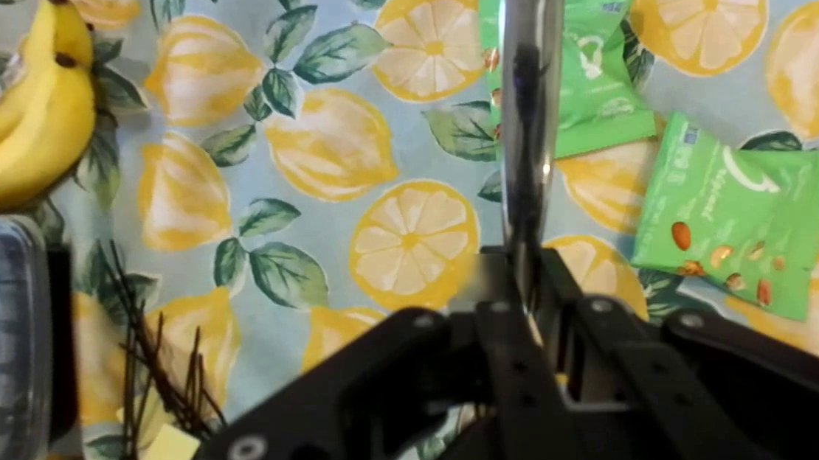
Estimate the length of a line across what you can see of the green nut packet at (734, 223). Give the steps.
Real size ≈ 7.3 cm
Edge pixels: (718, 284), (753, 151)
Size in pixels = √((753 − 718)² + (284 − 151)²) = 138 px
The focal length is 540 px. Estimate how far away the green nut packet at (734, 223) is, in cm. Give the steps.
Depth = focal length × real size ÷ size in pixels = 540 × 7.3 ÷ 138 = 28.6 cm
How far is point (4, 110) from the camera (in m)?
0.328
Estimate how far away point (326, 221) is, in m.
0.325
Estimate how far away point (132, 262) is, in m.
0.339
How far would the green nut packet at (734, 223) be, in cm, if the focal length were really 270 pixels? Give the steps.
Depth = focal length × real size ÷ size in pixels = 270 × 7.3 ÷ 138 = 14.3 cm
